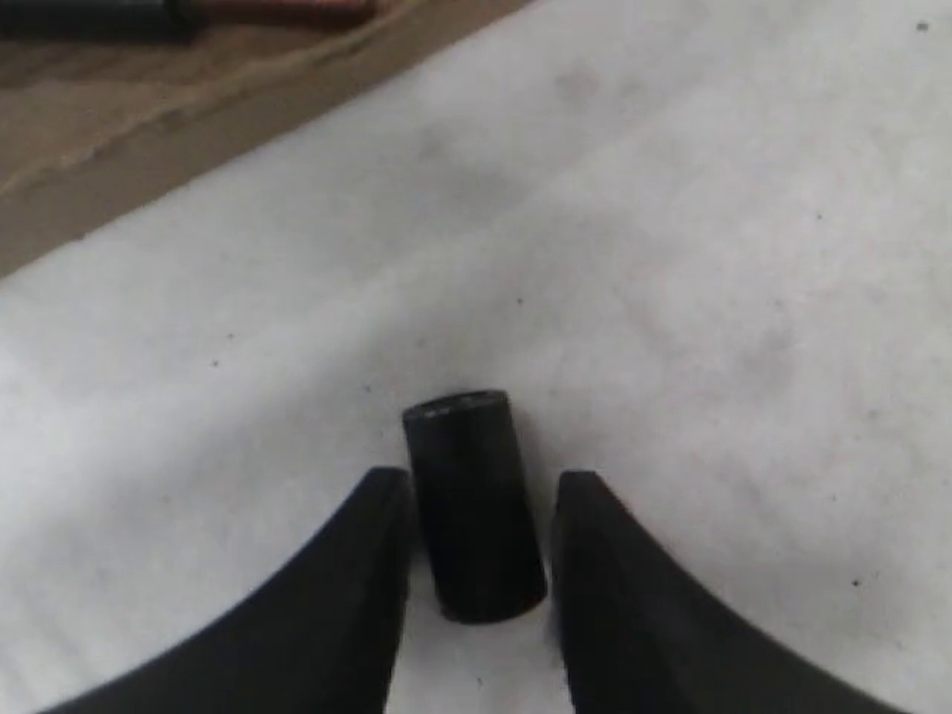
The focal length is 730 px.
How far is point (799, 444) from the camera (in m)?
0.13
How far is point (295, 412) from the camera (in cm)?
12.0
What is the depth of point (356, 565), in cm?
8.5
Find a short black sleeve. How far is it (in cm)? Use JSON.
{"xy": [476, 505], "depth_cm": 10.6}
